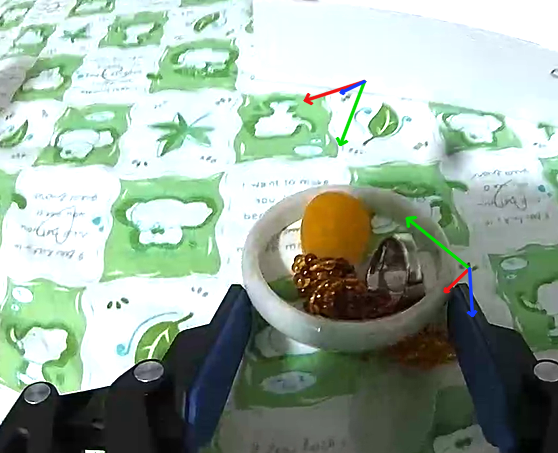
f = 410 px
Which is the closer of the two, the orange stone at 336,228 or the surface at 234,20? Closer: the orange stone at 336,228
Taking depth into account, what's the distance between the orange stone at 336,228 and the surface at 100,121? About 130 millimeters.
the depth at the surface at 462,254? Looks like 139 millimeters.
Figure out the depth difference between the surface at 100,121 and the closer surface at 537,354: Roughly 64 millimeters.
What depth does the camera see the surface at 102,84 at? Maybe 195 millimeters.
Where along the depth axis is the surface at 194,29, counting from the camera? The camera is 220 millimeters from the surface at 194,29.
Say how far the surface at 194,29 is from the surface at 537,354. Around 240 millimeters.
